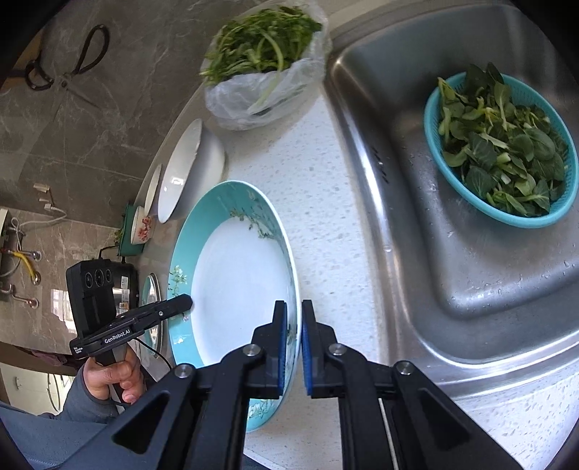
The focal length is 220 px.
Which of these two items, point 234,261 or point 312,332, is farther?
point 234,261

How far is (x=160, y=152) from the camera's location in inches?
18.88

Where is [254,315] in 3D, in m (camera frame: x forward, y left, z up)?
(0.167, 0.028, -0.051)

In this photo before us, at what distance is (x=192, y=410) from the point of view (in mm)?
53

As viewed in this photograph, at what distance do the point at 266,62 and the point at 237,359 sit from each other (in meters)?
0.275

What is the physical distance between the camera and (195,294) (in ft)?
0.723

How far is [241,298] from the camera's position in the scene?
178 millimetres

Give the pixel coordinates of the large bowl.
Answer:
(188, 170)

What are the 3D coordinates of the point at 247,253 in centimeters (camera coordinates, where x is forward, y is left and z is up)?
(17.9, 3.5, -0.3)

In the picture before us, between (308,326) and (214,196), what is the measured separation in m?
0.141

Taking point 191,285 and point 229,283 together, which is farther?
point 191,285

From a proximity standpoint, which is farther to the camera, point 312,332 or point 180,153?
point 180,153

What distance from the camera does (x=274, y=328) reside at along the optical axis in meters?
0.093

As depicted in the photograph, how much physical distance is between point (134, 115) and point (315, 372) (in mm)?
566

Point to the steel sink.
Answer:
[416,216]

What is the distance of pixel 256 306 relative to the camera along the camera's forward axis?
0.548ft

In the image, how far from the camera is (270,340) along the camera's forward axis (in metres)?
0.085

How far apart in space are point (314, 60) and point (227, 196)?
0.183m

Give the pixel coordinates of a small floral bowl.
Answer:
(141, 225)

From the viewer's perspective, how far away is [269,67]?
18.9 centimetres
